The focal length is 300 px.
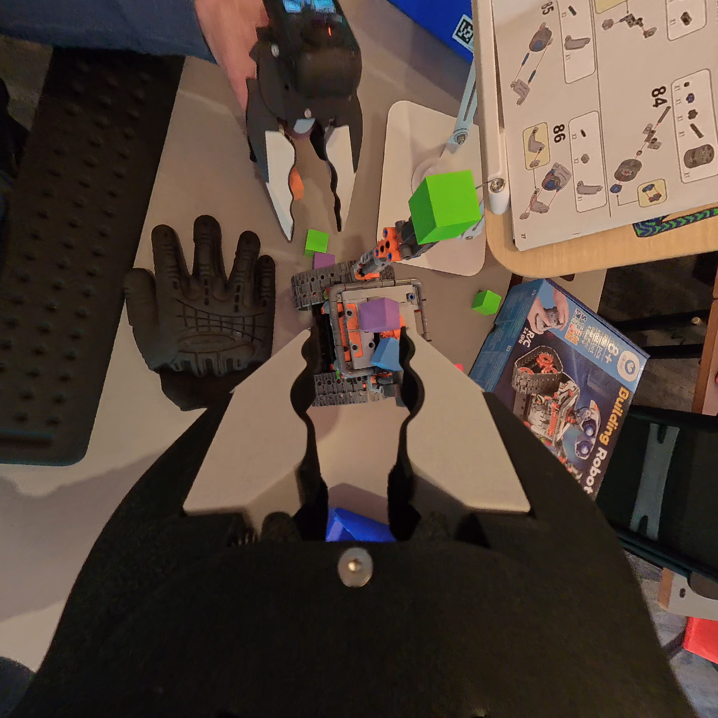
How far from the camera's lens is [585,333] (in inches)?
16.69

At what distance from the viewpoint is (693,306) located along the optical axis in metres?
2.127

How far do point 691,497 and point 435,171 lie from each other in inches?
51.01

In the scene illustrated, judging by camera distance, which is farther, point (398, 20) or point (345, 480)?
point (398, 20)

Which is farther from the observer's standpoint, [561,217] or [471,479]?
[561,217]

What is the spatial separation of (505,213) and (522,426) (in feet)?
0.812

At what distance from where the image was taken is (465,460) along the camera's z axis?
72 millimetres

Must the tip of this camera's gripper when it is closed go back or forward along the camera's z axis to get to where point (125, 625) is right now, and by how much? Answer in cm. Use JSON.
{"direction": "back", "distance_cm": 10.9}

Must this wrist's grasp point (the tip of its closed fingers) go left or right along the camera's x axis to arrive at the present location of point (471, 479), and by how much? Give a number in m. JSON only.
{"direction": "right", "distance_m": 0.025}

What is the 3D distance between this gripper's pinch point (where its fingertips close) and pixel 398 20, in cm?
53.3

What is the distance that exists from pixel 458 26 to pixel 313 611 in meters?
0.627

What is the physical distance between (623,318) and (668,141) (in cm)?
231.1

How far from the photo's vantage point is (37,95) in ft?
3.774

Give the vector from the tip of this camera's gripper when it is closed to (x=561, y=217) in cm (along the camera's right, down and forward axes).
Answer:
(15.9, -9.7, 8.4)

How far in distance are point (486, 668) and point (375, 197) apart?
1.474ft

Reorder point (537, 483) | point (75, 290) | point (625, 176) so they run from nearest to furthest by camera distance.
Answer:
point (537, 483) < point (625, 176) < point (75, 290)

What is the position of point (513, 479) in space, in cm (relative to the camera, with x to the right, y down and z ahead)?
(3.5, 2.7, 6.8)

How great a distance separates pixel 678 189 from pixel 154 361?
463 mm

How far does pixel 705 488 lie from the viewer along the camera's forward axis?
0.929 m

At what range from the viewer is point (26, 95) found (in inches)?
45.02

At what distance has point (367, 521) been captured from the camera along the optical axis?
0.367 meters

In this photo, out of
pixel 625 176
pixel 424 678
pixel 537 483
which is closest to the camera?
pixel 424 678

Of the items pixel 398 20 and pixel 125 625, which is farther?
pixel 398 20

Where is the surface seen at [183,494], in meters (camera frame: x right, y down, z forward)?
(-0.037, 0.029, 0.064)

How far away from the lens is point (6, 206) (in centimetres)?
28.4

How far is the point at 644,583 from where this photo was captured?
1970mm

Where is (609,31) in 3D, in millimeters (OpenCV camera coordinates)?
(178, -233, 215)
